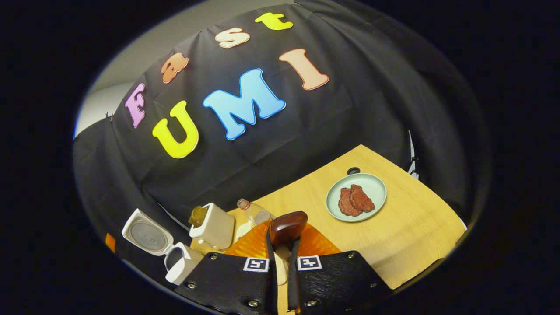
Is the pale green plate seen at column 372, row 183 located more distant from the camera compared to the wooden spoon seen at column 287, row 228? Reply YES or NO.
YES
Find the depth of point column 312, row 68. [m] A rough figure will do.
0.57 m
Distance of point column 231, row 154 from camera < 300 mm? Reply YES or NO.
NO
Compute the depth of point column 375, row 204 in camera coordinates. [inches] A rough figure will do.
13 in
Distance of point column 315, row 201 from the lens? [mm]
496 mm
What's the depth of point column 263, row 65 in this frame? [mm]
563 mm
